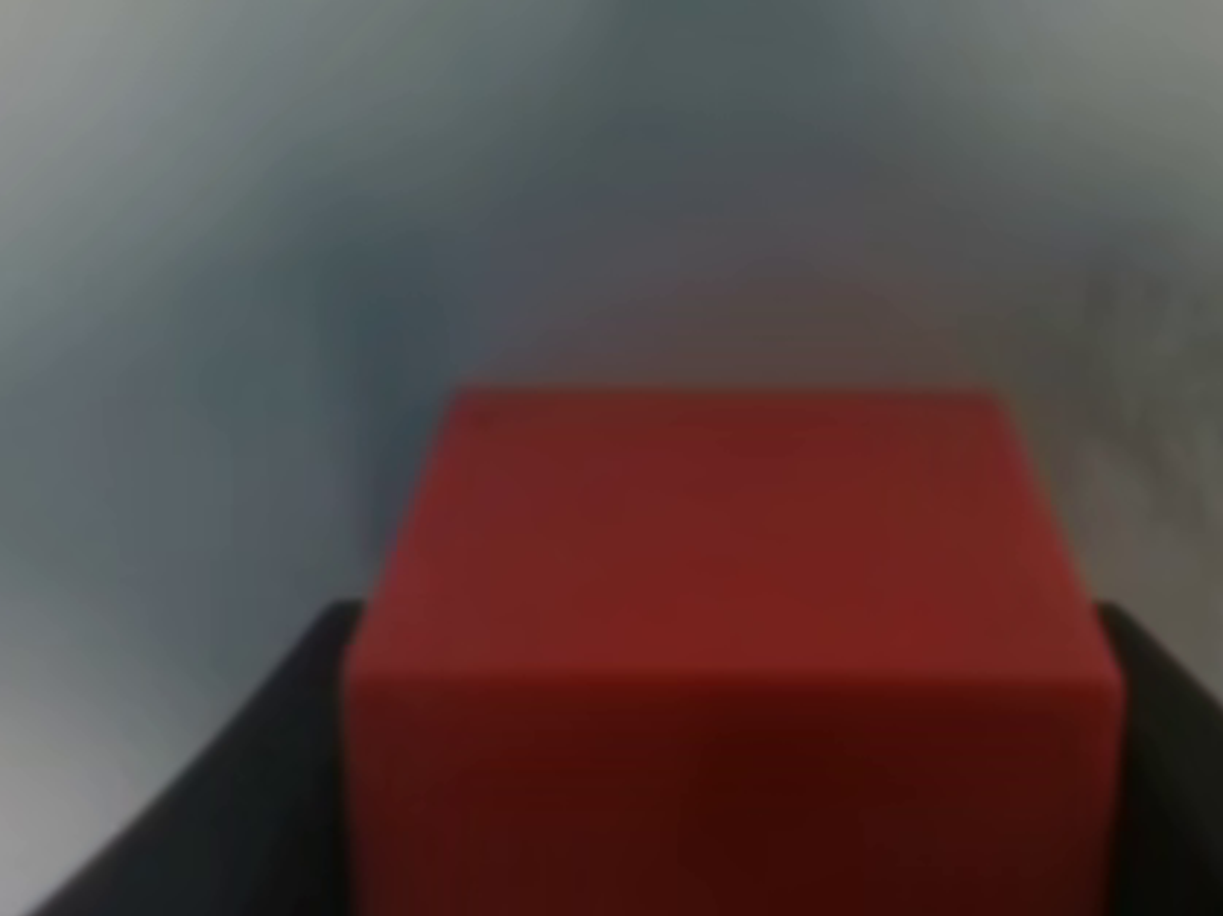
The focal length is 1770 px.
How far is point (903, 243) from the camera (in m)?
0.132
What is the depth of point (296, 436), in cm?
13.8
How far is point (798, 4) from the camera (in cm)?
12.7
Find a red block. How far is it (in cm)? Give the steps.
Location: (707, 660)
Edges: (351, 657), (1107, 657)
Apparent size = 1107 - 351 = 756 px
Actual size ~ 4.1 cm
Depth = focal length * actual size / apparent size = 1770 * 4.1 / 756 = 9.6 cm
